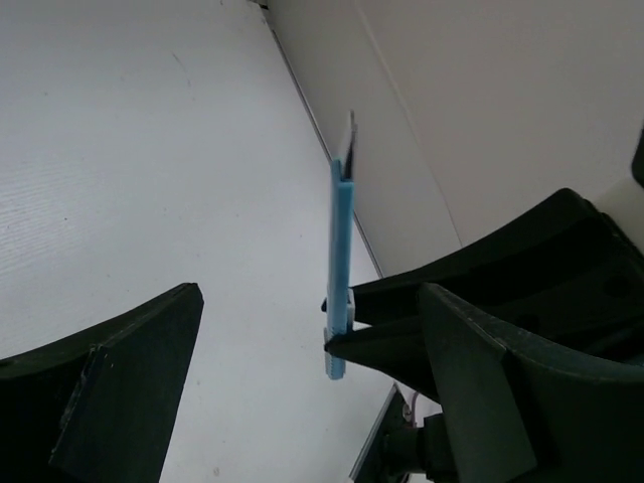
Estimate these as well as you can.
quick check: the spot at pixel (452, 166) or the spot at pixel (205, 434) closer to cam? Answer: Looks like the spot at pixel (205, 434).
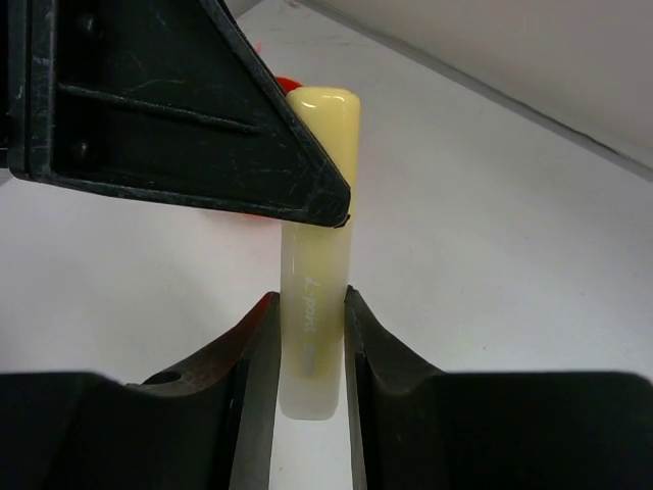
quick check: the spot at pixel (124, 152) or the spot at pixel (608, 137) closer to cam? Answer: Looks like the spot at pixel (124, 152).
